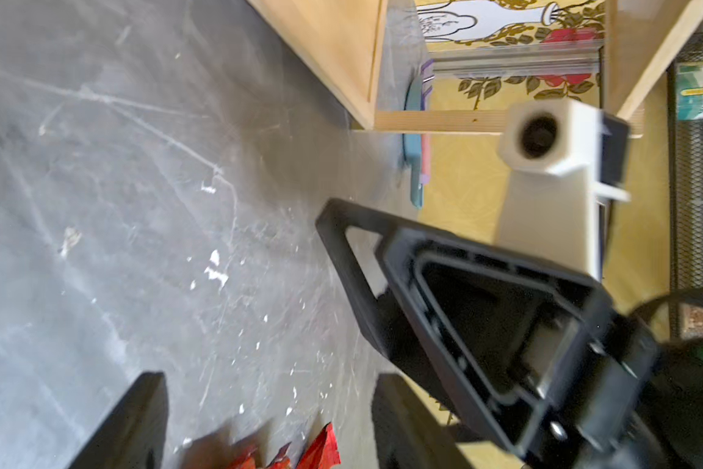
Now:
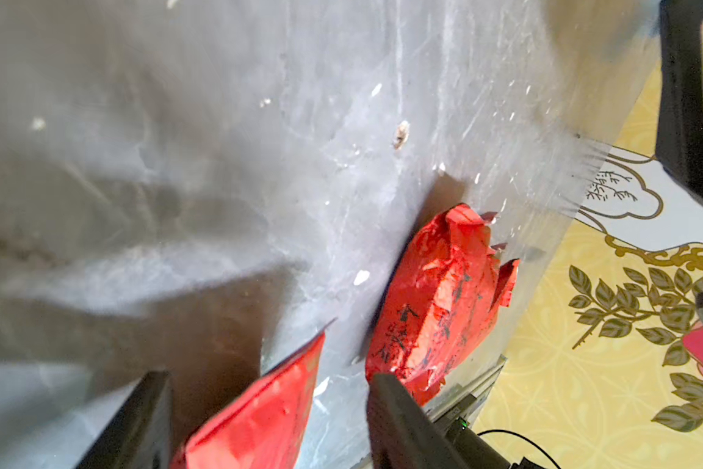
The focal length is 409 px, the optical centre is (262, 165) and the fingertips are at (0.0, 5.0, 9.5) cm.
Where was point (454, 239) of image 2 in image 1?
out of view
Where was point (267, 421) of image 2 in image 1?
out of view
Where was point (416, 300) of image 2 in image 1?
out of view
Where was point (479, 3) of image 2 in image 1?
[162, 335]
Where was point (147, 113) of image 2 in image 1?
out of view
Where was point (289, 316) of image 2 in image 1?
out of view
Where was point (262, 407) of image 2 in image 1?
out of view
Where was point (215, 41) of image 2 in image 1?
out of view
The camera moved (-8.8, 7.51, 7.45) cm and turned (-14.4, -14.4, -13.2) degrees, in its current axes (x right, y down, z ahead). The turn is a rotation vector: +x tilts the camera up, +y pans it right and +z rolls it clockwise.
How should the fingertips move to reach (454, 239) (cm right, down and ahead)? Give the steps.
Same point in image 1: out of view, so can't triangulate
Estimated depth ≈ 17.9 cm
Right of the camera ≈ 8.4 cm
Down from the camera ≈ 3.0 cm
Offset = (right, down, depth) - fingertips = (8.4, 3.0, 17.9) - (0.0, 5.0, 9.5) = (8.4, -2.0, 8.4) cm
Would closing now pinch that exact spot? no
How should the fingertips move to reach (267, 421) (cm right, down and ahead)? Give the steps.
Same point in image 1: out of view, so can't triangulate
Estimated depth ≈ 12.2 cm
Right of the camera ≈ 0.1 cm
Down from the camera ≈ 7.2 cm
Offset = (right, down, depth) - fingertips = (0.1, 7.2, 12.2) - (0.0, 5.0, 9.5) = (0.1, 2.2, 2.7) cm
Would closing now pinch that exact spot? no
